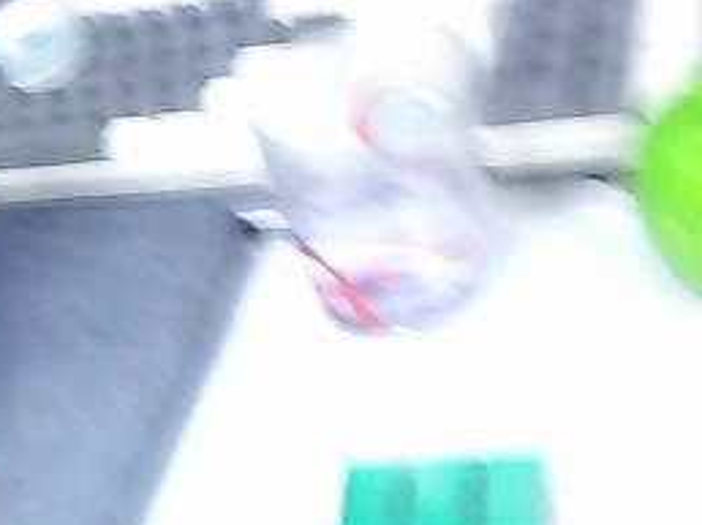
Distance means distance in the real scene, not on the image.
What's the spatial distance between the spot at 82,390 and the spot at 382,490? 159mm
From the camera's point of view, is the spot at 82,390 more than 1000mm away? no
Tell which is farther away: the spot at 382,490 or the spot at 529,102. the spot at 529,102
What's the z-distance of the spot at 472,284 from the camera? 472mm
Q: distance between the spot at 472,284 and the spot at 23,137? 232mm
